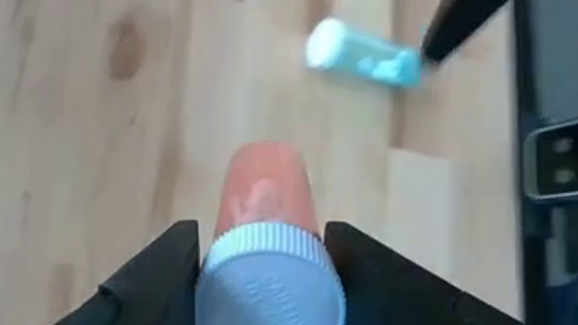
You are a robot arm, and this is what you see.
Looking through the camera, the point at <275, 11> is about 12.4in away.
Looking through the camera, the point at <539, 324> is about 13.7in away.
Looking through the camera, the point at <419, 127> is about 13.4in away.
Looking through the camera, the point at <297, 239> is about 3.5in away.
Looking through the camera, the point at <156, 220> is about 10.2in away.
